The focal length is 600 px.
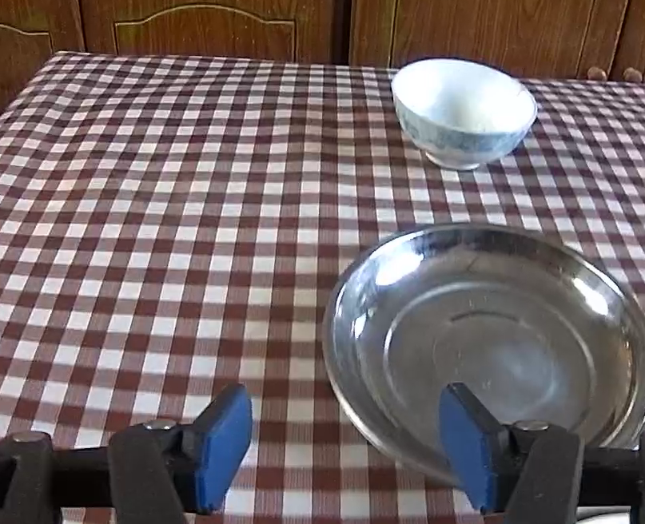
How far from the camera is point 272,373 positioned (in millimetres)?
355

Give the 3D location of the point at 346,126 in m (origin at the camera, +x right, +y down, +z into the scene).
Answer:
(0.023, -0.130, 0.560)

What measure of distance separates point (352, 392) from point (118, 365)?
0.491 feet

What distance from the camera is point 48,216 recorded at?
45.1 cm

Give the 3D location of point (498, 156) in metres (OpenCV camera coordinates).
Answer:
(0.149, -0.090, 0.483)

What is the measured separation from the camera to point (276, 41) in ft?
2.536

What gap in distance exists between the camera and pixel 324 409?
0.337m

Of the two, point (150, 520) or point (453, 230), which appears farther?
point (453, 230)

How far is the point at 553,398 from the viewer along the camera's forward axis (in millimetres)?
336

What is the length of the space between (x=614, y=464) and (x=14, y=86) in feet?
3.159

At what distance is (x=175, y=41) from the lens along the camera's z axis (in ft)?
2.553

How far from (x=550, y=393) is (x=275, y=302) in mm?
187

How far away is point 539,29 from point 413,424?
607 millimetres

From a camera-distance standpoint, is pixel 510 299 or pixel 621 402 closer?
pixel 621 402

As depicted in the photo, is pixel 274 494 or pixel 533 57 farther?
pixel 533 57

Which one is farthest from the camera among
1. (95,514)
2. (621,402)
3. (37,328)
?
(37,328)

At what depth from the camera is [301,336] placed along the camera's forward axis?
0.377 m

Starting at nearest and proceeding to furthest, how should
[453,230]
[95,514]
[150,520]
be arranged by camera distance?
[150,520] → [95,514] → [453,230]

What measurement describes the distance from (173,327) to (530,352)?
0.230m

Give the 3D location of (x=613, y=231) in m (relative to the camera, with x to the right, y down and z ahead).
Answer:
(0.247, -0.026, 0.464)

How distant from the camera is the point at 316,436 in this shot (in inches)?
12.75

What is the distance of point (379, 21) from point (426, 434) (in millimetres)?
586

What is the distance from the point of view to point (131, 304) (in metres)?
0.390
